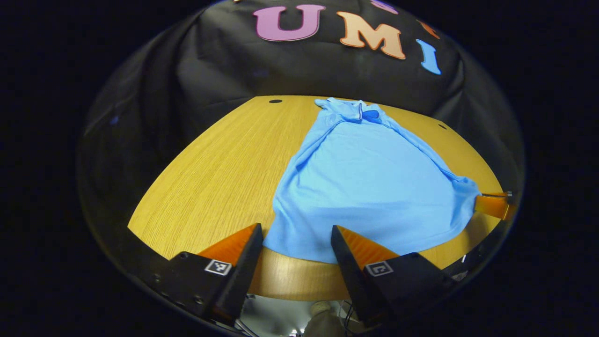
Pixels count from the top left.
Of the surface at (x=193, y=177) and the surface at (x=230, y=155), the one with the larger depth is the surface at (x=230, y=155).
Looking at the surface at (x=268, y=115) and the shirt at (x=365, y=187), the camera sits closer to the shirt at (x=365, y=187).
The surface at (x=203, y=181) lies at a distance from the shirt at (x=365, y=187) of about 241 mm.
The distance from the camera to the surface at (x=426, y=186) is 183 mm.
